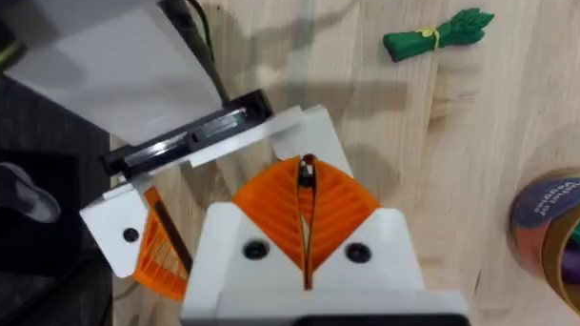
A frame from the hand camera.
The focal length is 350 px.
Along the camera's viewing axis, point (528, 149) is 38.6 cm out.
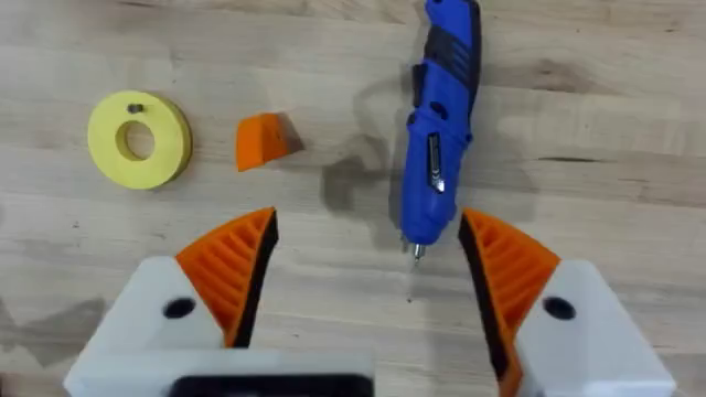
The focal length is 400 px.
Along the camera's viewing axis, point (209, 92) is 37.0 cm out.
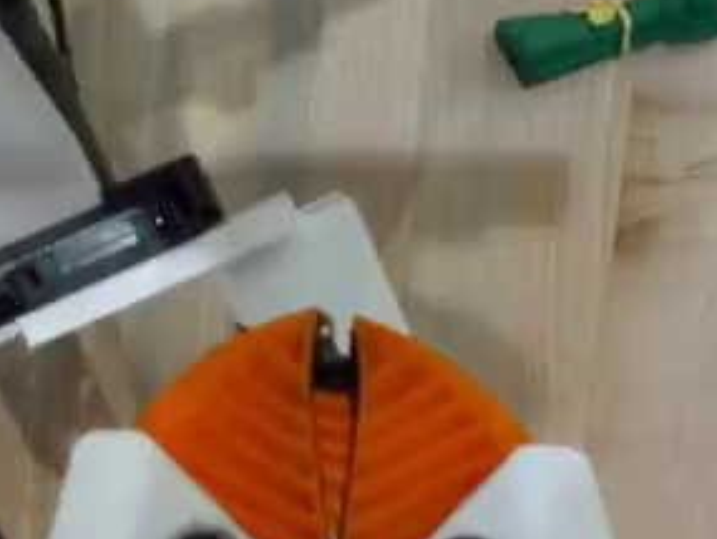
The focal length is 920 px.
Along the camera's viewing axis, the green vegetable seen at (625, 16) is 38.9 cm out.
